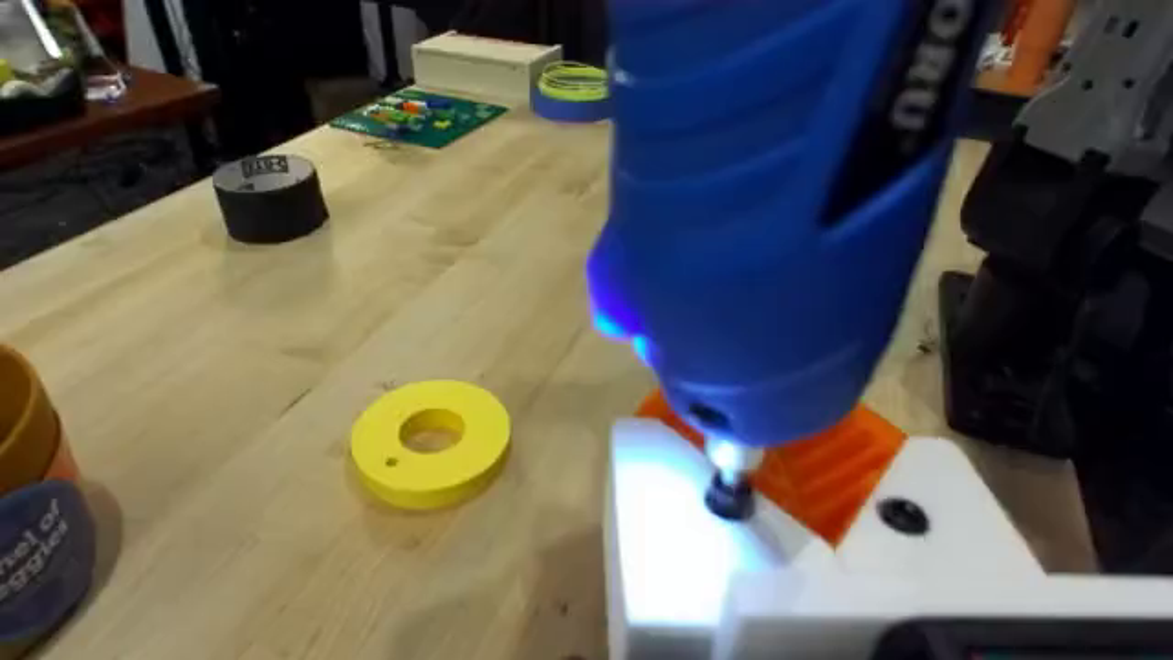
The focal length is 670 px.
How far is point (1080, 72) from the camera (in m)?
0.330
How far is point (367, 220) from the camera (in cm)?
62.7
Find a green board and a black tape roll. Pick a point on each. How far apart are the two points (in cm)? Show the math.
Green board: at (449, 118), depth ~ 85.7 cm
Black tape roll: at (266, 186), depth ~ 58.8 cm
Difference across the image ~ 18.3 cm
Depth difference = 85.7 - 58.8 = 26.9 cm
Total distance = sqrt(difference across the image**2 + depth difference**2) = sqrt(18.3**2 + 26.9**2) = 32.5 cm
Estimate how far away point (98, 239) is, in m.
0.588
